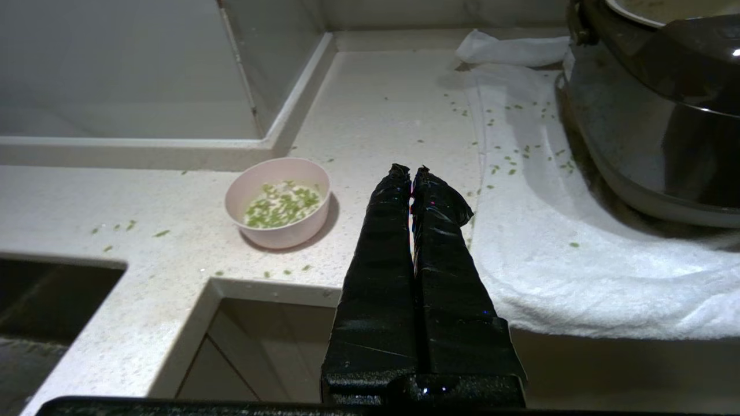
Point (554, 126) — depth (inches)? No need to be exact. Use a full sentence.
The camera sees point (554, 126) at a depth of 21 in.
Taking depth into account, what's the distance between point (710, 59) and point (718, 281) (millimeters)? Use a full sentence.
The distance from point (710, 59) to point (718, 281) is 196 mm.
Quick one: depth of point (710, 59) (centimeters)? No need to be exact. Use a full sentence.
In camera coordinates, point (710, 59) has a depth of 27 cm.
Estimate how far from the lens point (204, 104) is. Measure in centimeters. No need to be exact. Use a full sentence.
The camera sees point (204, 104) at a depth of 47 cm.
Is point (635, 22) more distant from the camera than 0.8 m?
No
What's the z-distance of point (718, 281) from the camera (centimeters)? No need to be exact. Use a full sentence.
Measured from the camera, point (718, 281) is 33 cm away.
